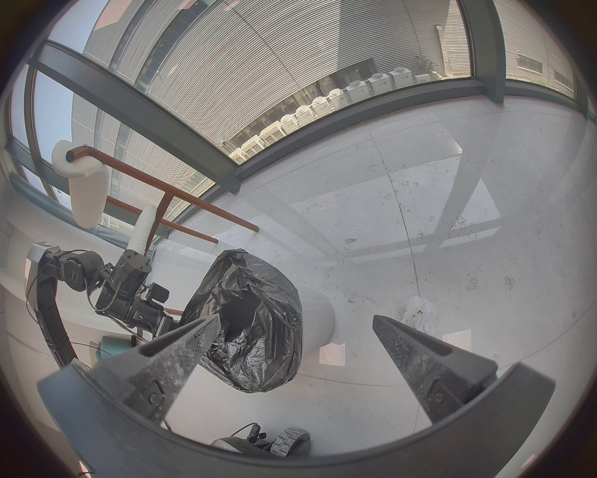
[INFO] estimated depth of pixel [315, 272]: 19.6 inches
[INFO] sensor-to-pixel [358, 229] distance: 18.6 inches
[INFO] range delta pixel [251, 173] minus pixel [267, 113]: 10.5 inches
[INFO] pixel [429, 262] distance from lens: 13.1 inches
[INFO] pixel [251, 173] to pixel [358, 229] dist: 30.1 inches
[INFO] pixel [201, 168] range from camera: 29.4 inches
